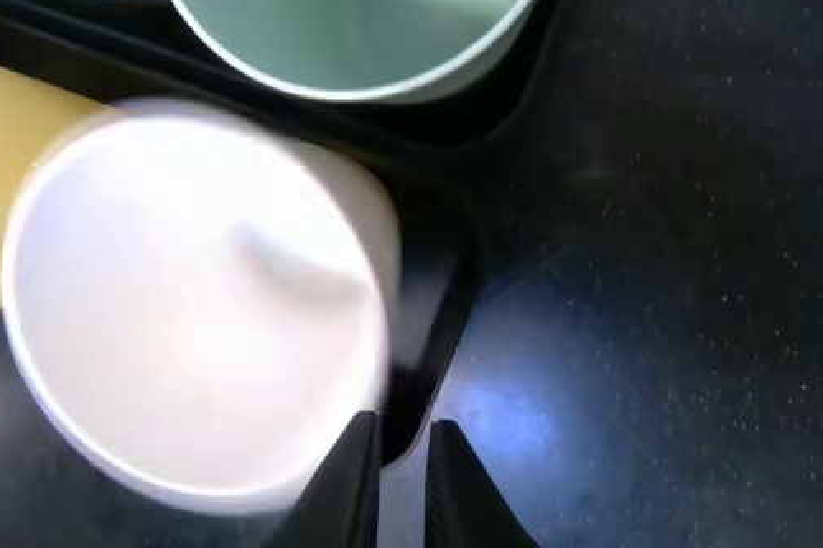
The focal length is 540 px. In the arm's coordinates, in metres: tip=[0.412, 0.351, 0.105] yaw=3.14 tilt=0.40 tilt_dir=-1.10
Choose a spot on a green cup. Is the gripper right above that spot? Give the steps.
Green cup: pixel (348, 28)
Where the gripper would land: (451, 334)
Offset right in the picture: about -0.033 m
Offset up in the picture: about 0.091 m
Picture right, in the arm's axes = (cos(yaw), sin(yaw)) = (cos(3.14), sin(3.14)) = (-1.000, 0.002)
Picture up, in the arm's axes = (-sin(yaw), cos(yaw)) = (-0.002, -1.000)
Move = offset right * picture right + offset up * picture up = -0.033 * (-1.000, 0.002) + 0.091 * (-0.002, -1.000) = (0.033, -0.091) m
Target = tip + move = (0.412, 0.351) + (0.033, -0.091) = (0.445, 0.260) m
Length of the move = sqrt(0.033^2 + (-0.091)^2) = 0.097 m
Lined up (within 0.02 m)? 0.097 >= 0.02, so no
